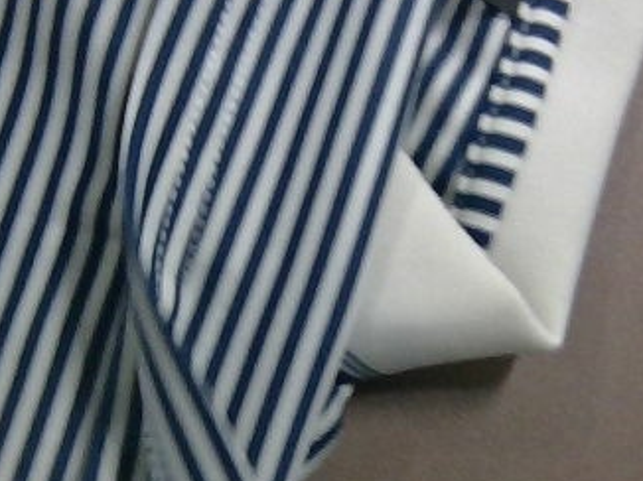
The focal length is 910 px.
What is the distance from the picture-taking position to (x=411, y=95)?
186 millimetres

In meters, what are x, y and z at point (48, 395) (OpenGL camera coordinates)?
(-0.052, -0.029, -0.170)

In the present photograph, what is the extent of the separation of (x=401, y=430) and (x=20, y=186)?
0.296 feet

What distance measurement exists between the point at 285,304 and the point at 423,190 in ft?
0.120

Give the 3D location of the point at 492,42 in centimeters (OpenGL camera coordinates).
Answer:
(3.6, 4.1, -19.6)

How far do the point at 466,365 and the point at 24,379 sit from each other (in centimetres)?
8.9

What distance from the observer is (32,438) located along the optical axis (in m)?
0.167

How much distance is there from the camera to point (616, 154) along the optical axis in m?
0.203

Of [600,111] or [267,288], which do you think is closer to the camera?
[267,288]

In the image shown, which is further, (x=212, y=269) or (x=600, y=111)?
(x=600, y=111)

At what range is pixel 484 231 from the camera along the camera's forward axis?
186 millimetres

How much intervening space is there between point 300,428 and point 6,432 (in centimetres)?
5.5

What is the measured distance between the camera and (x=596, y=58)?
0.199 metres

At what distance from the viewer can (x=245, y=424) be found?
0.556 ft

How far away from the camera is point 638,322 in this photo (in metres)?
0.196

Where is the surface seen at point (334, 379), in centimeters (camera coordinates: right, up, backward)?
(0.2, -2.7, -17.4)

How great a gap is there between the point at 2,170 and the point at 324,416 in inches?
3.12

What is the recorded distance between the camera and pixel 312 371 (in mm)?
172

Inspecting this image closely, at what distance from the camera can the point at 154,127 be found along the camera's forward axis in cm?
17.8
